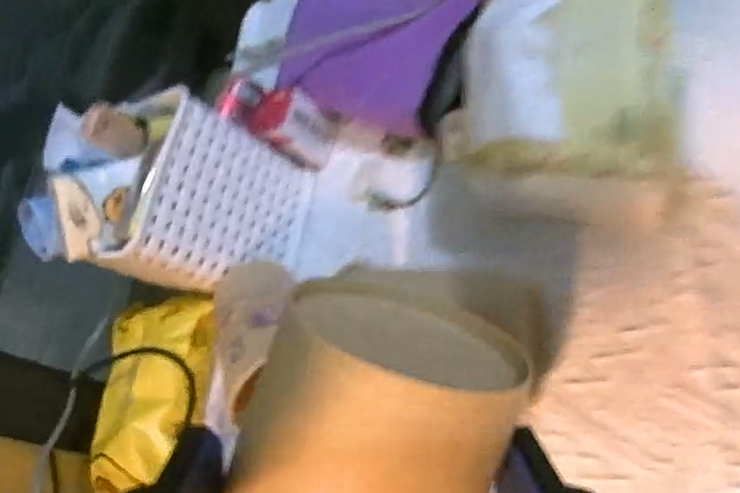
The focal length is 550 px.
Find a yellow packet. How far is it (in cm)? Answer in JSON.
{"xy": [145, 396], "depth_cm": 30.1}
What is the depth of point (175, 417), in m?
0.287
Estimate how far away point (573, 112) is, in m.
0.205
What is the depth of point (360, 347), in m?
0.098
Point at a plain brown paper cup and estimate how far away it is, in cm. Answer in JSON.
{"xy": [381, 416], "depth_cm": 9.2}
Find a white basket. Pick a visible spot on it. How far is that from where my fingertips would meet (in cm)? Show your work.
Where the fingertips would meet: at (354, 446), depth: about 13.1 cm
White basket: at (221, 200), depth: about 31.3 cm
Forward = object depth - fingertip depth = 31.3 - 13.1 = 18.2 cm
Right of the fingertips: about -7.8 cm
Down from the fingertips: about -9.5 cm
Total distance = sqrt(forward^2 + right^2 + down^2) = sqrt(18.2^2 + (-7.8)^2 + (-9.5)^2) = 22.0 cm
